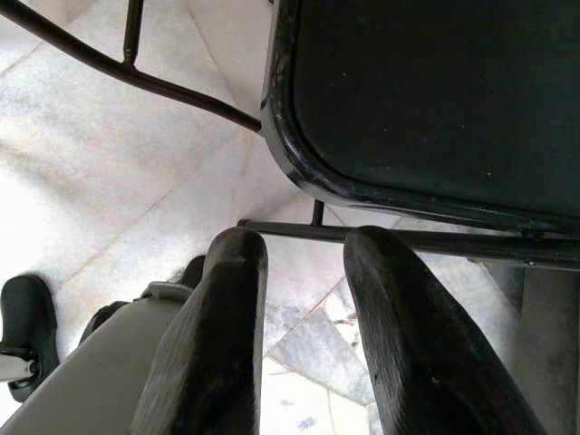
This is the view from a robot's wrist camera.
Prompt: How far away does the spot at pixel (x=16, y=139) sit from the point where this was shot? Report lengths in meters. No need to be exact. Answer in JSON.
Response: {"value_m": 0.59}

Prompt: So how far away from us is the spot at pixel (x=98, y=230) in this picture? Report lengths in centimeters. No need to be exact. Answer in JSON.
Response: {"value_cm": 60}

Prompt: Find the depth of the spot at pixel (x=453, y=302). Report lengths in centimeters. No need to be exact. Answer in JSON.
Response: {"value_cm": 7}

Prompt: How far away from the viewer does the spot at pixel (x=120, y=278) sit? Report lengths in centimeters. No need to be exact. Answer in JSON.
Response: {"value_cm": 60}

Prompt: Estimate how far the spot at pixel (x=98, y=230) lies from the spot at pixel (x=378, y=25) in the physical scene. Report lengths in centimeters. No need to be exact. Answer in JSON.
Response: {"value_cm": 54}

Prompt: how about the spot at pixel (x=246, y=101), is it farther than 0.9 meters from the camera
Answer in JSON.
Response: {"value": false}

